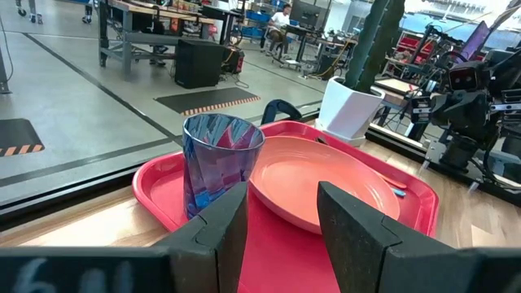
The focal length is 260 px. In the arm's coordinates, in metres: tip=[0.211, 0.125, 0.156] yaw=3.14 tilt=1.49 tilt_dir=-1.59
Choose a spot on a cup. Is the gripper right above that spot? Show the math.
Cup: pixel (221, 167)
Where the gripper would land: below the picture
Gap right in the picture ≈ -0.036 m
Gap up in the picture ≈ 0.142 m
Picture right, in the arm's axes = (cos(yaw), sin(yaw)) = (cos(3.14), sin(3.14)) = (-1.000, 0.002)
Picture up, in the arm's axes = (-sin(yaw), cos(yaw)) = (-0.002, -1.000)
Move = gap right × picture right + gap up × picture up = -0.036 × (-1.000, 0.002) + 0.142 × (-0.002, -1.000) = (0.036, -0.142) m
New position = tip + move = (0.211, 0.125) + (0.036, -0.142) = (0.247, -0.017) m
Distance to move = √(0.036² + (-0.142)²) = 0.146 m
Lined up (within 0.02 m)? 0.146 ≥ 0.02, so no
